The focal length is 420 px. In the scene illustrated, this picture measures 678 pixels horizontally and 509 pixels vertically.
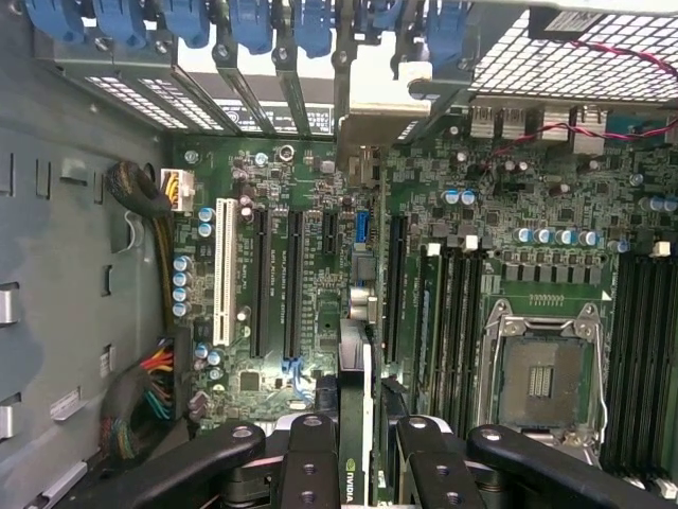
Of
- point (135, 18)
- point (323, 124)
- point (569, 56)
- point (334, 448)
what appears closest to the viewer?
point (334, 448)

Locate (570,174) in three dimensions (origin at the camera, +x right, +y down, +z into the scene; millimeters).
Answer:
(142, -52, 252)

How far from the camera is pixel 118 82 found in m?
0.158

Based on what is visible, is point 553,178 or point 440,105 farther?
point 553,178

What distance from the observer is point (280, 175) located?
0.250m

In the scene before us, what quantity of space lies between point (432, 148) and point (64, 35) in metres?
0.187

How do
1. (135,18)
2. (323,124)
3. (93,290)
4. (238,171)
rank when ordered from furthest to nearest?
(238,171) > (323,124) > (93,290) > (135,18)

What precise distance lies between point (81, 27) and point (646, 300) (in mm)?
318

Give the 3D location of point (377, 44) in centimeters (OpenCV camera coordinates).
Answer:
(1.3, -7.2, 13.8)

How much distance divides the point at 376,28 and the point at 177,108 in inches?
4.16

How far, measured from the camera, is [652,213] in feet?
0.836

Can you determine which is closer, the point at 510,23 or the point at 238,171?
the point at 510,23

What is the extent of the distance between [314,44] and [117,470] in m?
0.191

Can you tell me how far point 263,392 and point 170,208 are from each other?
0.409ft

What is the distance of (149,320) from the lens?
0.239m

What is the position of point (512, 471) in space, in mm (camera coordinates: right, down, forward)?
(39, 47, 91)

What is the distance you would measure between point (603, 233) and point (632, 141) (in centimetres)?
5.7

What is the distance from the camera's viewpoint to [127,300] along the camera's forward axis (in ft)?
0.705

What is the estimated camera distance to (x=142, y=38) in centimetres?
13.2

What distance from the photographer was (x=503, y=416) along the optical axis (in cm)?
26.0

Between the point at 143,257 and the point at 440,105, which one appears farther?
the point at 143,257

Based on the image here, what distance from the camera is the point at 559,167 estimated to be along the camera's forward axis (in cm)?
25.2

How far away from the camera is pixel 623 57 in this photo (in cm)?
15.9
